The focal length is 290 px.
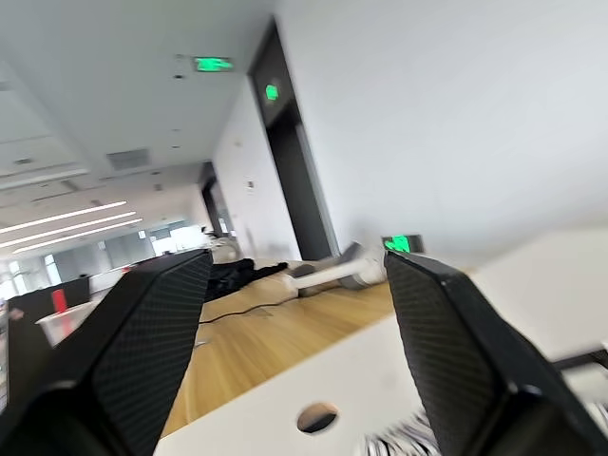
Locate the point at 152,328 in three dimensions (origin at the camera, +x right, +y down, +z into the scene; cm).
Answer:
(-3.5, 1.9, 6.6)

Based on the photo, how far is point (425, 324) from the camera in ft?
0.237

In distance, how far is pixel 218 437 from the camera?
0.331 m

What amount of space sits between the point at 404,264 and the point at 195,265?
6.2 cm

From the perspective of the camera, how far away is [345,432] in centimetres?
29.1

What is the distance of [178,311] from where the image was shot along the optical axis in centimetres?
7.6

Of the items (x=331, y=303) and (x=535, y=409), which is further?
(x=331, y=303)

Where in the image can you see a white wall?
(456,114)

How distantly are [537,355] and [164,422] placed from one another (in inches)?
3.21

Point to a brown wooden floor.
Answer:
[257, 336]

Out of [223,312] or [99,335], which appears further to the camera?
[223,312]

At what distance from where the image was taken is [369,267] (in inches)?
27.71

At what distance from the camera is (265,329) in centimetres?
64.9

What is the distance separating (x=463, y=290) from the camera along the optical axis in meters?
0.064

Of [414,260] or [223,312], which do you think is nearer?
[414,260]

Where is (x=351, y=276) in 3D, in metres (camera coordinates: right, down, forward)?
(0.116, 0.083, 0.725)

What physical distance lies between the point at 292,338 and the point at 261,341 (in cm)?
6.7

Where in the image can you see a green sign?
(214,64)

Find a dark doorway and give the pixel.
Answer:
[299,190]

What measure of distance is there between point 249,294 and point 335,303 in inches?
17.27

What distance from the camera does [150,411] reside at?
65mm
